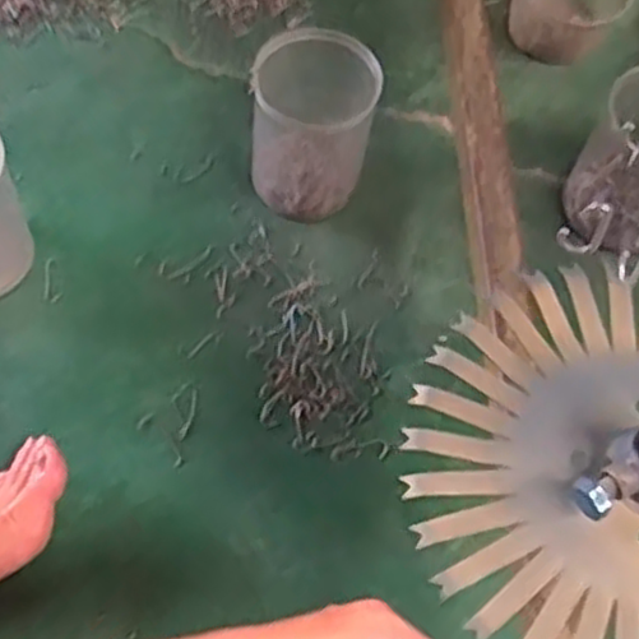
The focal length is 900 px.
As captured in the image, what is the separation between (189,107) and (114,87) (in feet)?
0.26

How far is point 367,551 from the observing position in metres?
0.67

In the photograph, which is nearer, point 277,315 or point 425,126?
point 277,315

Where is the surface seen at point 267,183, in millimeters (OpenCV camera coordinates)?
(-47, -123, 809)

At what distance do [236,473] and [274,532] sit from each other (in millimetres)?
54

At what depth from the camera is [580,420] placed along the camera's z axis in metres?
0.42

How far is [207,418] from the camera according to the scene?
72.2 cm

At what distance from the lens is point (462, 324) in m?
0.45

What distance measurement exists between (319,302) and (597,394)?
37.0 centimetres

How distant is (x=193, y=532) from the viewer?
26.83 inches

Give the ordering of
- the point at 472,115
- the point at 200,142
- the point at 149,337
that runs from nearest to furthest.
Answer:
1. the point at 472,115
2. the point at 149,337
3. the point at 200,142

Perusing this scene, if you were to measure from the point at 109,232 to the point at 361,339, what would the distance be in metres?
0.24

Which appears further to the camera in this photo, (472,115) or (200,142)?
(200,142)

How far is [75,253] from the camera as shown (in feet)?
2.55

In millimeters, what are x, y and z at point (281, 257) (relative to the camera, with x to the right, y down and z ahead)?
(-34, -55, 792)

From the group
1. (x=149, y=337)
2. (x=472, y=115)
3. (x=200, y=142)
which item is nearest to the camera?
(x=472, y=115)

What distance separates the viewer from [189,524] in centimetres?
68.4

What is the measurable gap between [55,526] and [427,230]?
405mm

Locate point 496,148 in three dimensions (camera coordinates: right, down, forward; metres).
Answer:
(0.127, -0.123, 0.653)

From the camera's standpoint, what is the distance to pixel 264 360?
74.1cm

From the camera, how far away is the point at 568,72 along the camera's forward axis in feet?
3.03

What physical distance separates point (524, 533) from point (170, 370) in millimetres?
399
